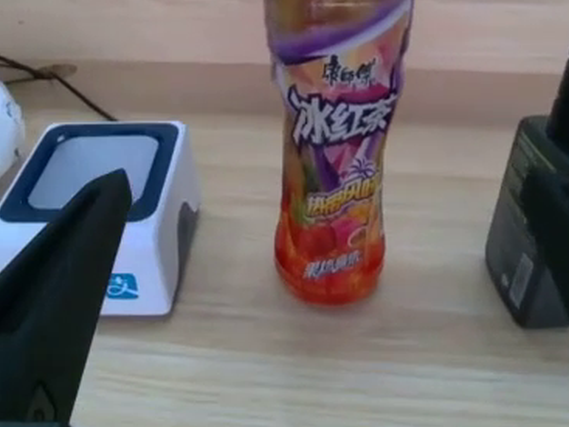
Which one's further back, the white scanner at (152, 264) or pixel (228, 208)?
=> pixel (228, 208)
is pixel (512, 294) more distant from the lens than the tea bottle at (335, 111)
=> yep
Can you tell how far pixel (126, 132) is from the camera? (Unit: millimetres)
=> 325
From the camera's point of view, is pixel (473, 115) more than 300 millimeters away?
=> yep
